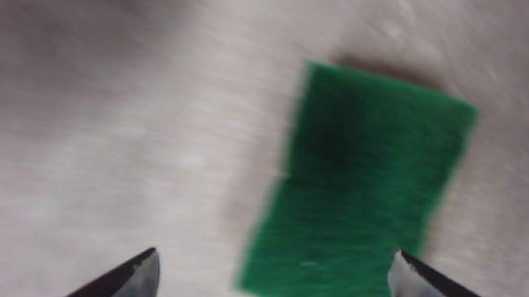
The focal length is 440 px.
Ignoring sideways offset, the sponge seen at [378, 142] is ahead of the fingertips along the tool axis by 5.2 centimetres.
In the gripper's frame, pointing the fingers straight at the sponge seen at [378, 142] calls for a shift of 4.1 centimetres right and 2.1 centimetres up.
